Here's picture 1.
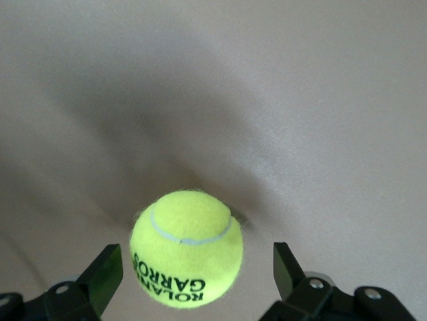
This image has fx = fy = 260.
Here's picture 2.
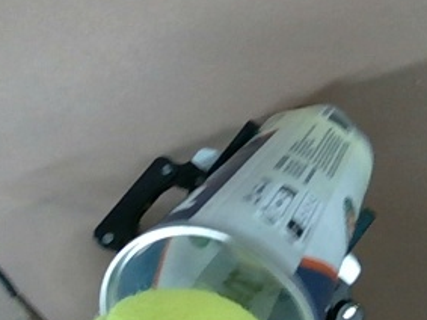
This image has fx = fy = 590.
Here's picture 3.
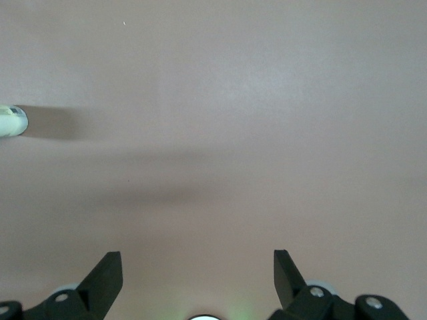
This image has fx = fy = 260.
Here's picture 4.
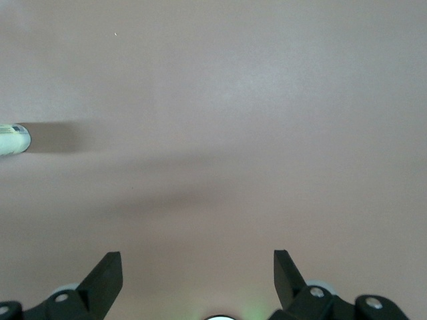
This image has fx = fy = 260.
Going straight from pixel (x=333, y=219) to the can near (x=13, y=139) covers 30.7 in.
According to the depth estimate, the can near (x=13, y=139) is 22.4 in from the camera.
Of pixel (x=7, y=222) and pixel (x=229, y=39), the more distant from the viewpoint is pixel (x=7, y=222).
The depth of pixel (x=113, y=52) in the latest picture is 23.2 in.
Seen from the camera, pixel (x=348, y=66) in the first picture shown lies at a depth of 6.6 in.
